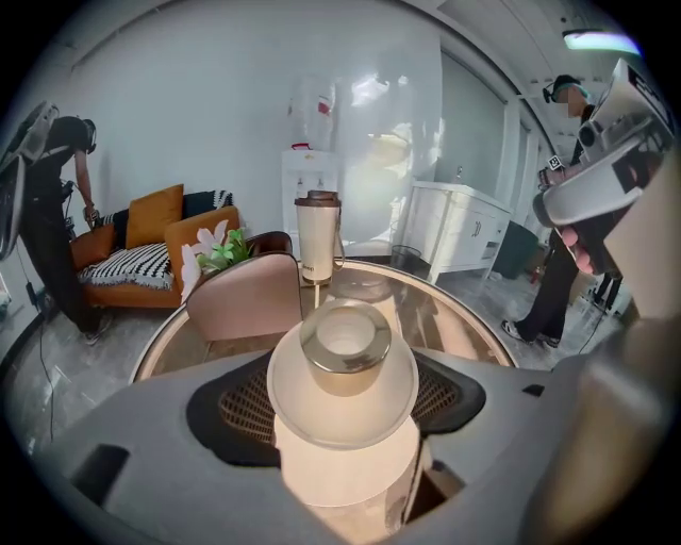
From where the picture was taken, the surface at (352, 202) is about 1217 millimetres away.
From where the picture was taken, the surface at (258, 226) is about 1126 millimetres away.
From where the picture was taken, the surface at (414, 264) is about 1335 millimetres away.
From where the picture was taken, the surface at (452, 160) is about 1271 millimetres away.
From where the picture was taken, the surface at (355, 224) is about 1313 millimetres away.
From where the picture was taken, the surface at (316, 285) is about 363 millimetres away.
